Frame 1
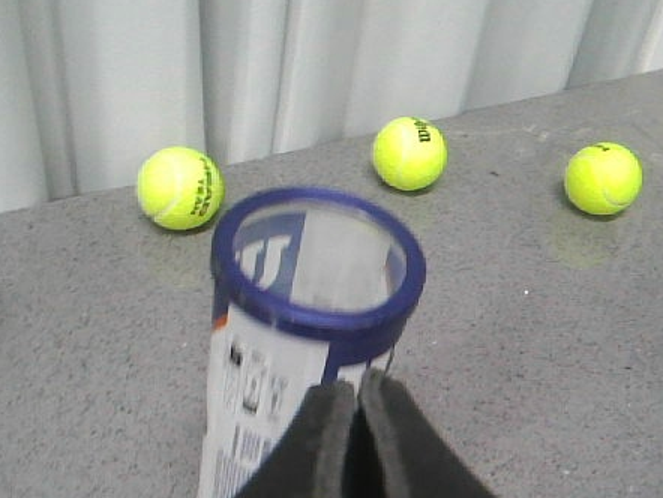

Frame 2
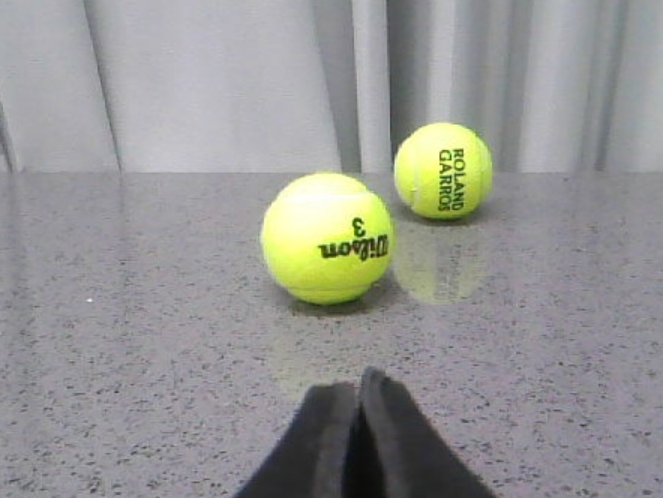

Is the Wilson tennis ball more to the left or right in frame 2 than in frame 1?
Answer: Right.
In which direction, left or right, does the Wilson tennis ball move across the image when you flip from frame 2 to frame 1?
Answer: Left.
